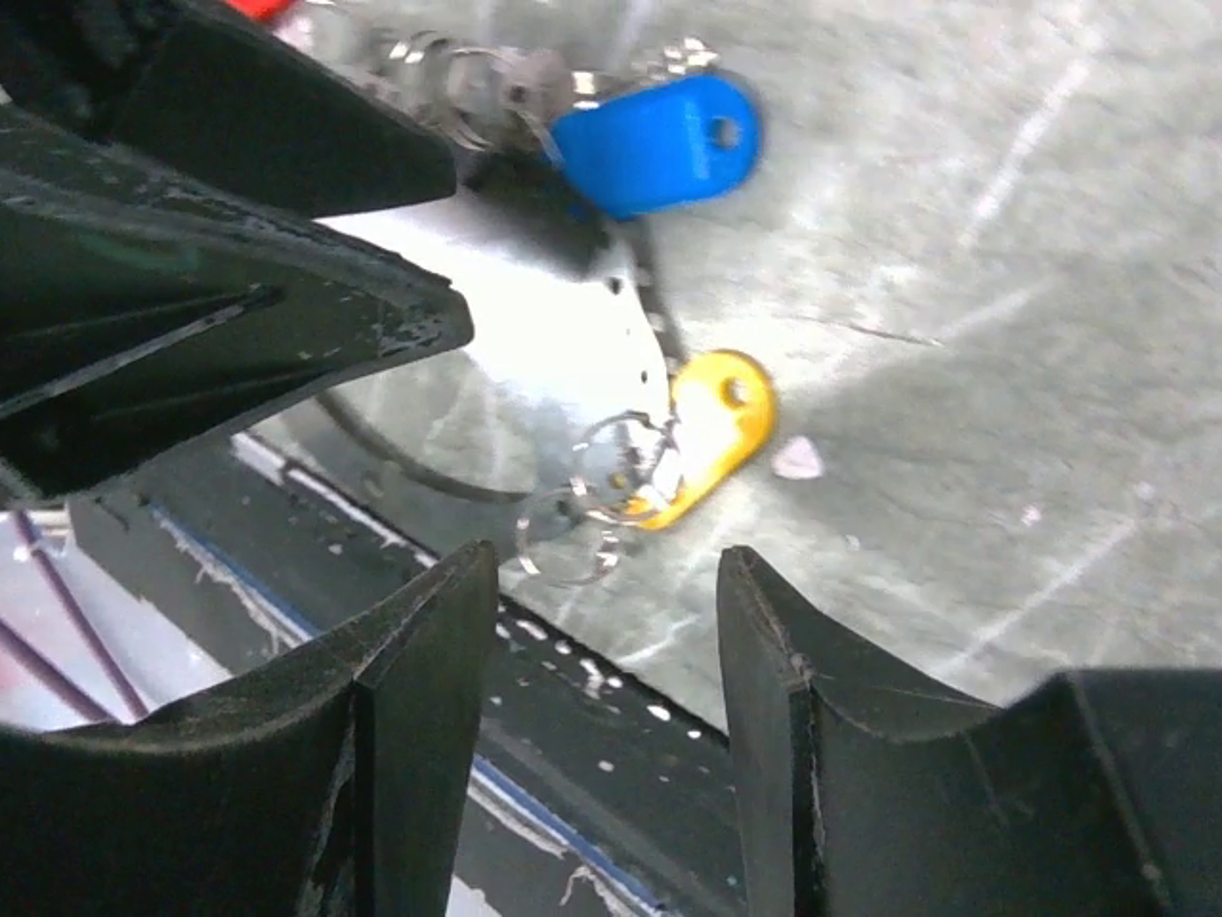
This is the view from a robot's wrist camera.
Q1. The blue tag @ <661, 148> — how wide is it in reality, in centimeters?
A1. 2.2 cm.

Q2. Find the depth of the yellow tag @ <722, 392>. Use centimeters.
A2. 16.9 cm.

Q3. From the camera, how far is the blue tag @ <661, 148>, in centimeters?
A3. 15.6 cm.

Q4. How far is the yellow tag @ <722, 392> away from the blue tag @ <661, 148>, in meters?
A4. 0.049 m.

